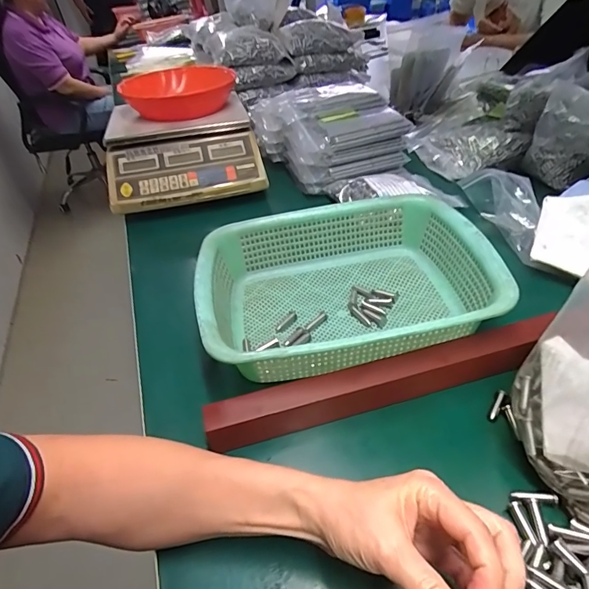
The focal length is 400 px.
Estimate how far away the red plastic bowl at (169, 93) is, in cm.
77.0
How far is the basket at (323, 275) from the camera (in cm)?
44.4
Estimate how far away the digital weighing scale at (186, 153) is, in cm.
72.3
